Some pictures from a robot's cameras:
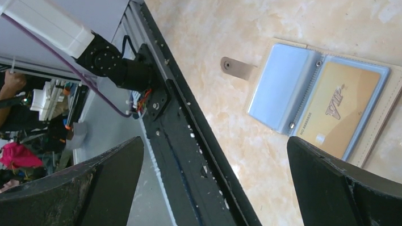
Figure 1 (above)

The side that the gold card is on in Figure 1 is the right.
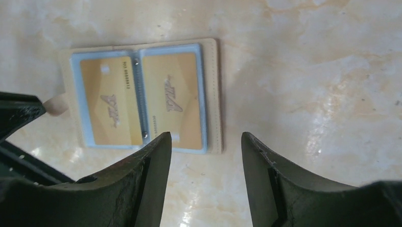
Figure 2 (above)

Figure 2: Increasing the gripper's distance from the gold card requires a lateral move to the right.
